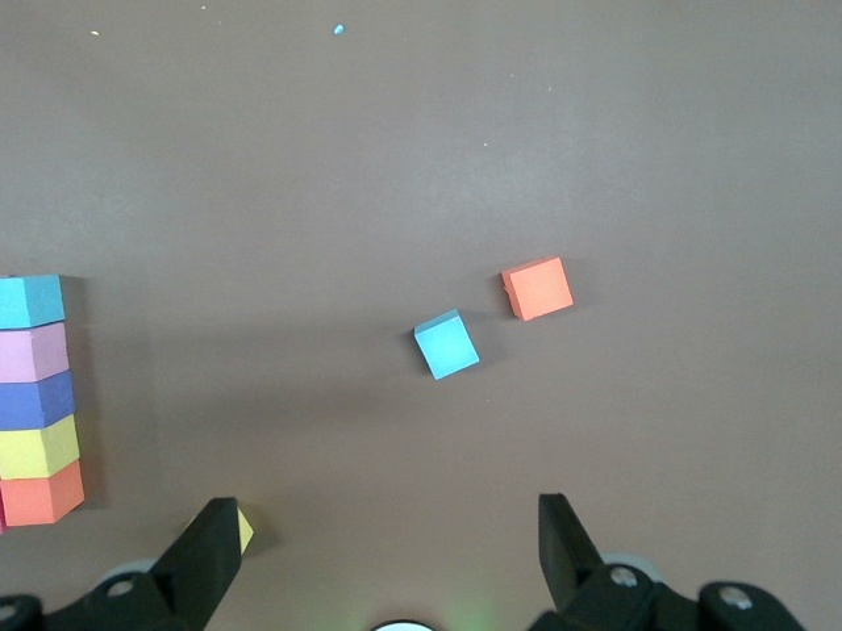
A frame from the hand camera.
[request] Suppose you stand behind the camera facing the same way. Which shoulder, right or left, is the pink block at (33, 354) farther from?
[reply] Right
[request] If the camera pans steadily, which direction, left or right, keeps the pink block at (33, 354) in view the longest?
[reply] Left
